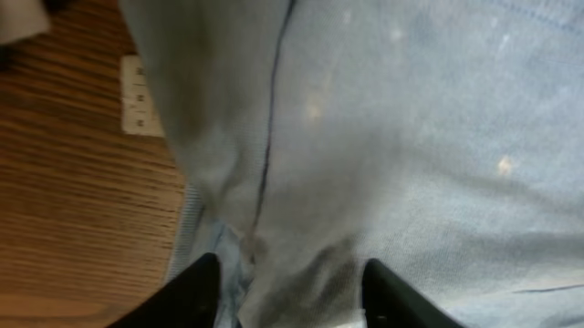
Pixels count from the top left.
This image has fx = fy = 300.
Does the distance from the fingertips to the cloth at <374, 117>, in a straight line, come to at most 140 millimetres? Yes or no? Yes
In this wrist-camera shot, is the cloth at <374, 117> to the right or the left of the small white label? Right
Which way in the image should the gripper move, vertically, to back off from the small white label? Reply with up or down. Down
